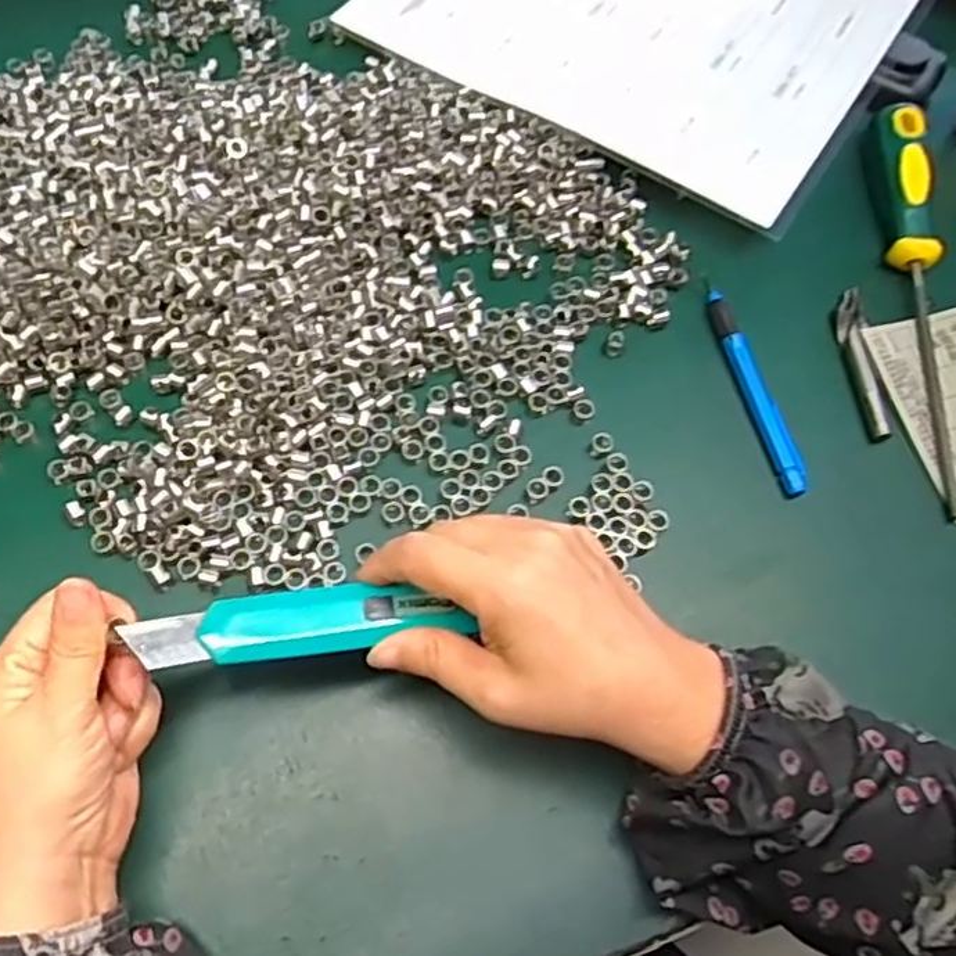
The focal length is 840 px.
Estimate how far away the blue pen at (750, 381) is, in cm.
42.1
